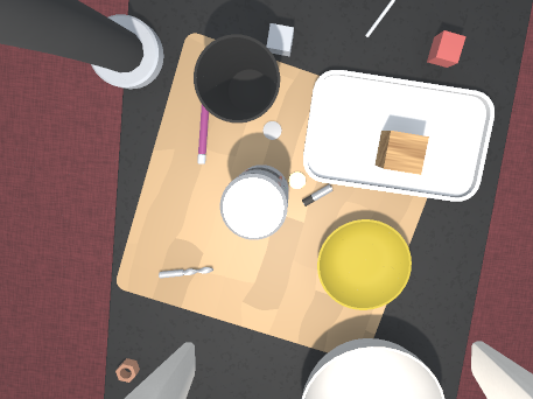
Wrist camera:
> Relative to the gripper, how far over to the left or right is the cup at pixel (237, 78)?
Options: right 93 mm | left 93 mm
left 93 mm
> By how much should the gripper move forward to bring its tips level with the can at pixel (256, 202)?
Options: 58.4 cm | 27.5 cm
27.5 cm
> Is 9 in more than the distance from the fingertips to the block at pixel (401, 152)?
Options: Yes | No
No
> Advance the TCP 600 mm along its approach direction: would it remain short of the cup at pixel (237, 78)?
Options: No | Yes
No
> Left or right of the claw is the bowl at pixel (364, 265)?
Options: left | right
right
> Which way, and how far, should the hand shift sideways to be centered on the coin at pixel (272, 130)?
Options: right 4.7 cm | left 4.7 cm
left 4.7 cm
